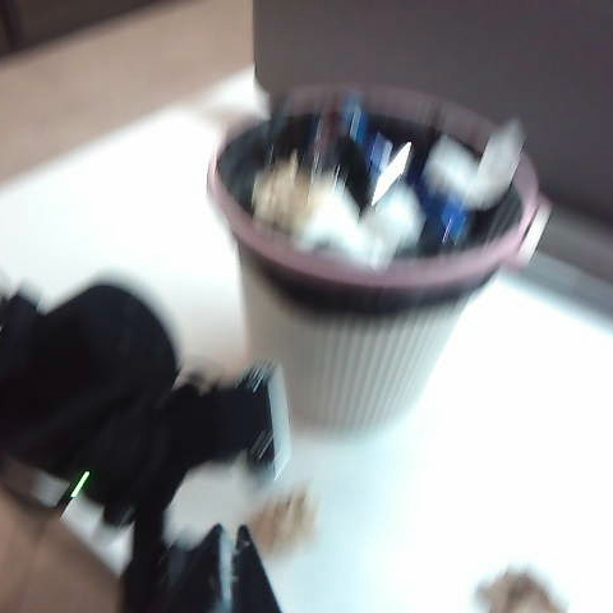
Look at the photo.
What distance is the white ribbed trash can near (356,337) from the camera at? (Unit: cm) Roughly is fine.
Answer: 43 cm.
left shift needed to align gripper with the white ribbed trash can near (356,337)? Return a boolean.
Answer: False
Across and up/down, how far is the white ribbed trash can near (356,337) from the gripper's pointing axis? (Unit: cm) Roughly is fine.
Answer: 6 cm to the right; 17 cm down.
